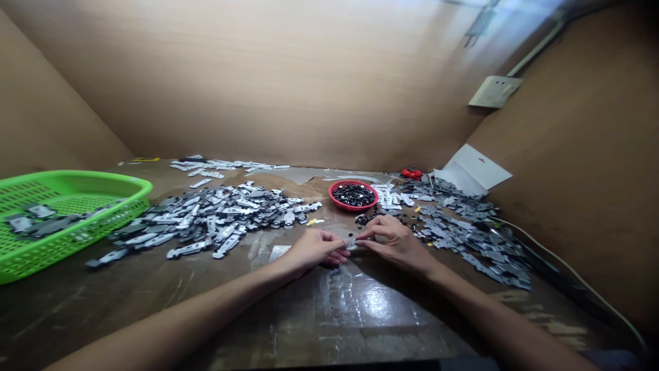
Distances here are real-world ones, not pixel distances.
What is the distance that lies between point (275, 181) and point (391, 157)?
452 mm

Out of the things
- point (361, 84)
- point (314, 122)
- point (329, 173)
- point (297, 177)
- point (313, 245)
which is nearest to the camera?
point (313, 245)

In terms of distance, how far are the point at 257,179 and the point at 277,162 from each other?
0.133 meters

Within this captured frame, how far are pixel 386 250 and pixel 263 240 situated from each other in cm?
24.5

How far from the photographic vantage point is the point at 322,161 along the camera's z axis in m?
0.641

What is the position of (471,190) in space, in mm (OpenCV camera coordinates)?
(466, 28, 543)

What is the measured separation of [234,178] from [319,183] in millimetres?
282

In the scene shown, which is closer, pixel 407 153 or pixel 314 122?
pixel 314 122

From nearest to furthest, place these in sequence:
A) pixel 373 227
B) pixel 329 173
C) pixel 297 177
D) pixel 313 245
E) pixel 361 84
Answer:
pixel 313 245
pixel 373 227
pixel 361 84
pixel 297 177
pixel 329 173

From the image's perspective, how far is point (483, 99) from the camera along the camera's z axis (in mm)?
462

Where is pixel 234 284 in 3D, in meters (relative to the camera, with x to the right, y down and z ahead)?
(-0.126, 0.168, 0.205)

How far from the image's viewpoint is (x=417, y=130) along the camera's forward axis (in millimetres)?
553

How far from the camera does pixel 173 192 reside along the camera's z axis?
0.447 m

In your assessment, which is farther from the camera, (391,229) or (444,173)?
(444,173)

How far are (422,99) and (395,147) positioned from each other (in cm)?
19.7

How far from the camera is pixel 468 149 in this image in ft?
1.877

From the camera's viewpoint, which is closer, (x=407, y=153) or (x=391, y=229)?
(x=391, y=229)

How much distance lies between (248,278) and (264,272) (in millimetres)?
19

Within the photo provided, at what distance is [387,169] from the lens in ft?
2.249

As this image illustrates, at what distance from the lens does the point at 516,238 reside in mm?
413

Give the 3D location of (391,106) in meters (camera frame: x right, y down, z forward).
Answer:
(0.172, -0.308, 0.481)

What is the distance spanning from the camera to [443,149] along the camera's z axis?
0.615 m

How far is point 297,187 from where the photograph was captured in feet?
1.731
